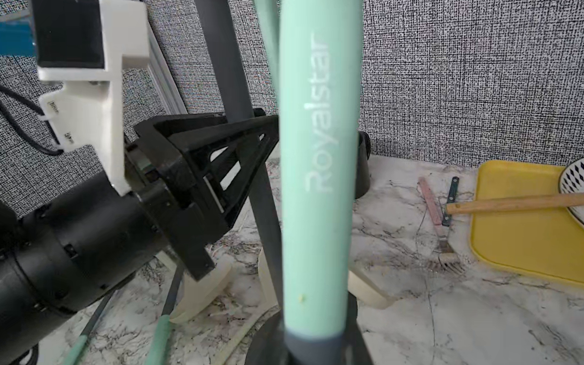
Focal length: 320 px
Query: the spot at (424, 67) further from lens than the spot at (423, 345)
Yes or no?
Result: Yes
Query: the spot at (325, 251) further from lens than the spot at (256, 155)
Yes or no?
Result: No
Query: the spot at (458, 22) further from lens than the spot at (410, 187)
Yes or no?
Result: No
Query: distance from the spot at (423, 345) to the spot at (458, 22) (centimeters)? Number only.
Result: 44.6
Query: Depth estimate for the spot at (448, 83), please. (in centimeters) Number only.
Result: 54.5
